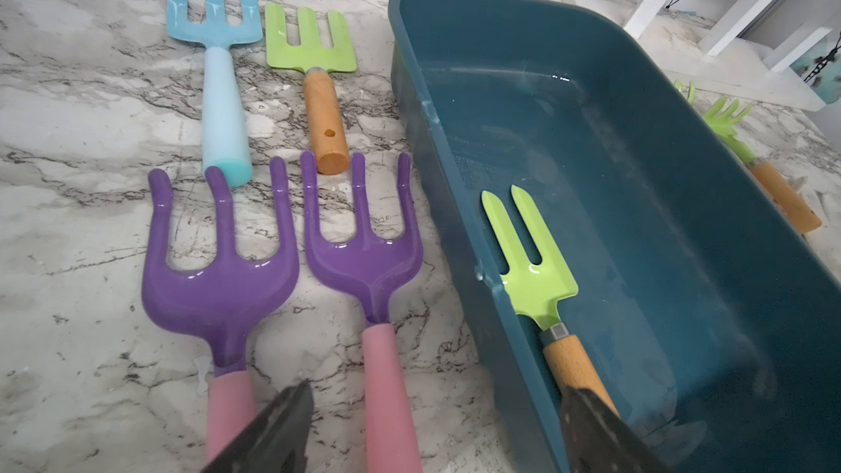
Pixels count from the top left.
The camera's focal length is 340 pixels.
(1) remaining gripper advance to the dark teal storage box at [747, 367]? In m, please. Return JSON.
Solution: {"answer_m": 0.106}
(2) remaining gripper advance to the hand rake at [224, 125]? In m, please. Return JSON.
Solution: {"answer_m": 0.139}
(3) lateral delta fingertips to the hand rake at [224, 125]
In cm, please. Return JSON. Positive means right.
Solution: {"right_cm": -12.4}
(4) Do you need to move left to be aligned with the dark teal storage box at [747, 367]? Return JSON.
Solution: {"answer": false}
